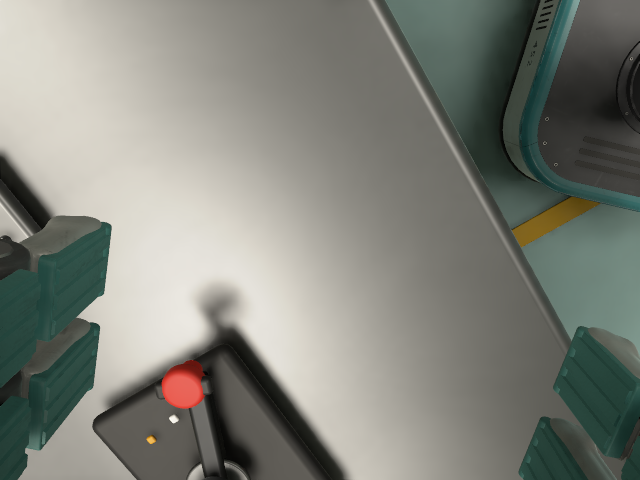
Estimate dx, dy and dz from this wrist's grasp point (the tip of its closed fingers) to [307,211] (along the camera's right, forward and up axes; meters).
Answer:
(-0.011, 0.224, 0.050)

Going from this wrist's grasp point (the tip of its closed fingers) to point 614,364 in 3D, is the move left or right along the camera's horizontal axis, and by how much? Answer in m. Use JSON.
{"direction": "right", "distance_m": 0.064}

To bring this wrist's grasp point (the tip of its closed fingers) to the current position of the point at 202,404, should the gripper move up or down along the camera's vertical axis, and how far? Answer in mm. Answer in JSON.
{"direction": "down", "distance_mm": 79}

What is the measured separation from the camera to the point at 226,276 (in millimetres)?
384

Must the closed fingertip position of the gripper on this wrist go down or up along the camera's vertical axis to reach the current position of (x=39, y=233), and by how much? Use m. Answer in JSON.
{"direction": "up", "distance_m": 0.032}

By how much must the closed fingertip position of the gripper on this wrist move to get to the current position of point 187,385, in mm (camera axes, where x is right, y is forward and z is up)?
(-84, 192, -59)

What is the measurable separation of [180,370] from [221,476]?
10.0cm

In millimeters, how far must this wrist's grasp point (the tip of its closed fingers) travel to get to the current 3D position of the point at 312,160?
229

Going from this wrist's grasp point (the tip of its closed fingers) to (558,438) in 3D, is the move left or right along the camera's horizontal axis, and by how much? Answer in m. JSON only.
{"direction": "right", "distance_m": 0.059}

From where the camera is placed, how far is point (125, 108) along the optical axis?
1.149 feet

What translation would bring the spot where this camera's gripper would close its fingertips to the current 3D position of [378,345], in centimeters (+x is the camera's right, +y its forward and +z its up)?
(4.0, 25.4, -4.6)

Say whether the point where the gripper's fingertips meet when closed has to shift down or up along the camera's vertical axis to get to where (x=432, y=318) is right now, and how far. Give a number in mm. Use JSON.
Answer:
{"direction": "down", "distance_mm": 26}

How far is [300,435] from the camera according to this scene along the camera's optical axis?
42.4 centimetres

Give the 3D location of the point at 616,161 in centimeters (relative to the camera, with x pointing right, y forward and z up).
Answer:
(54.2, 100.2, 14.3)

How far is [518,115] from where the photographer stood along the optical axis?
3.359 feet

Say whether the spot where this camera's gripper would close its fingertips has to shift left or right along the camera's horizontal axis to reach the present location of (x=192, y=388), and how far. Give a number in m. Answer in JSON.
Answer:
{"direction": "left", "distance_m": 0.081}

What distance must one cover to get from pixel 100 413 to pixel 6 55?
0.856 ft

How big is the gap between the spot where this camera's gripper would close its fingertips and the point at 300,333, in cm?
25.5

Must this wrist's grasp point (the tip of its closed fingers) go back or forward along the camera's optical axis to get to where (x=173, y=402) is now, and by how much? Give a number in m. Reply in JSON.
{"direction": "forward", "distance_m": 0.196}
